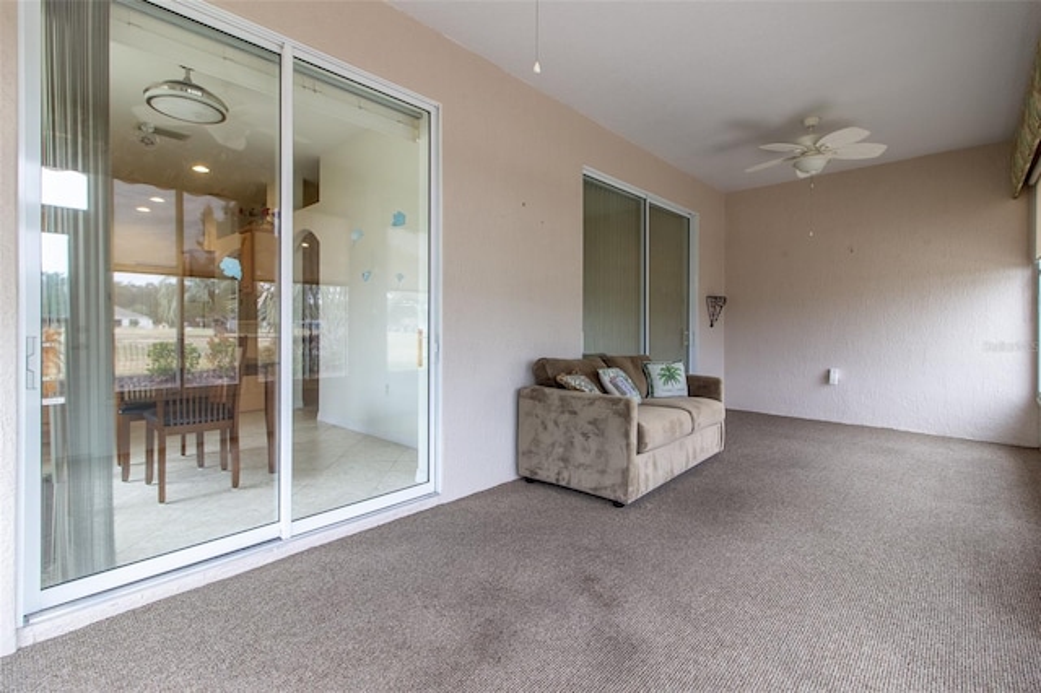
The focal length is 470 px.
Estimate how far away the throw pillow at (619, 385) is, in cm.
368.6
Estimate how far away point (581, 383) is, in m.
3.346
